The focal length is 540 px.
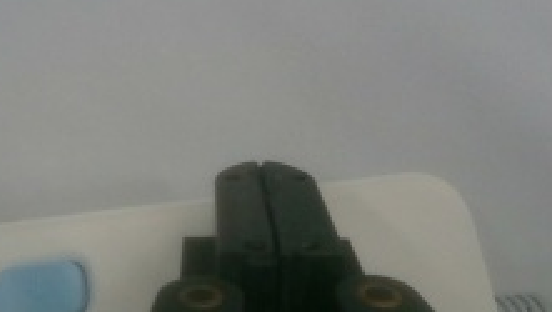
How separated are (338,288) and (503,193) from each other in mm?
102

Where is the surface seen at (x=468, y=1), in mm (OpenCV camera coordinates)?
(59, -48, 179)

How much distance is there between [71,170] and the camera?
5.56 inches

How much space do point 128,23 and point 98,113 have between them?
0.029 meters

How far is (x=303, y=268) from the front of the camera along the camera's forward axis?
0.079 m

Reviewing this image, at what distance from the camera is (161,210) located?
11.2 cm

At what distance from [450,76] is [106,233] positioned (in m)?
0.113

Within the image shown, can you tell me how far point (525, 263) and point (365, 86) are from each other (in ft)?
0.214

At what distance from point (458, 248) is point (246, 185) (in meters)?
0.052

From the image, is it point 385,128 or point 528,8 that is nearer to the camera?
point 385,128

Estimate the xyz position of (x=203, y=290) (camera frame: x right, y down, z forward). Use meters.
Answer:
(-0.010, 0.018, 0.073)

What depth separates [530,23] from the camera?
0.180 m

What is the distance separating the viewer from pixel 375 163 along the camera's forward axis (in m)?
0.157

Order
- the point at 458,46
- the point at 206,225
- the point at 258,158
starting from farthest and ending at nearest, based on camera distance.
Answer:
1. the point at 458,46
2. the point at 258,158
3. the point at 206,225

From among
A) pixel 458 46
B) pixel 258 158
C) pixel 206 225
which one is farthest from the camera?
pixel 458 46

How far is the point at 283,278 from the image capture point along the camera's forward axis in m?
0.079

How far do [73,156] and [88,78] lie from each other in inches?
0.92

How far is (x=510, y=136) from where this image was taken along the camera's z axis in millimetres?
166

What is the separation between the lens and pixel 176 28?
0.523 feet

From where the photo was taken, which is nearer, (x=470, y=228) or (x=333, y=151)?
(x=470, y=228)

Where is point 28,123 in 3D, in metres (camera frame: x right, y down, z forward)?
(-0.068, -0.009, 0.143)

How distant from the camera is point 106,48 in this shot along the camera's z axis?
15.4 cm

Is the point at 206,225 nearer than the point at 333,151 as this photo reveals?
Yes
